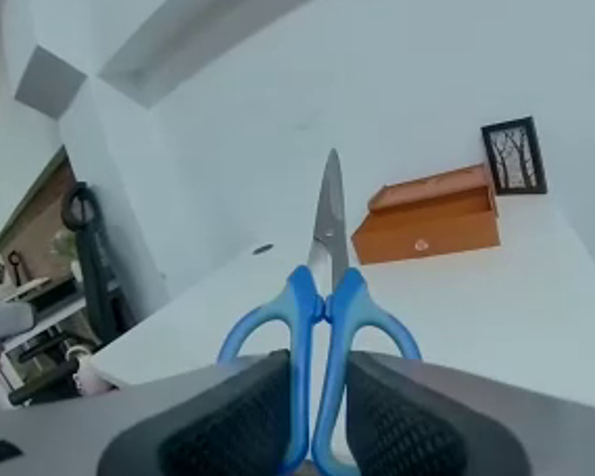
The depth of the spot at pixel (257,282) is 67.3 centimetres.
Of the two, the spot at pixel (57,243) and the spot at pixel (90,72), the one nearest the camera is the spot at pixel (90,72).
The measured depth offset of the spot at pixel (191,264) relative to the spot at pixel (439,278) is 70.1 centimetres.
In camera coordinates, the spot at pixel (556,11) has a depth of 40.1 centimetres.
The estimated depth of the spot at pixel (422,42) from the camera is 55.7 centimetres.
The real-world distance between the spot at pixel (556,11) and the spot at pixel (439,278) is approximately 57.4 centimetres.
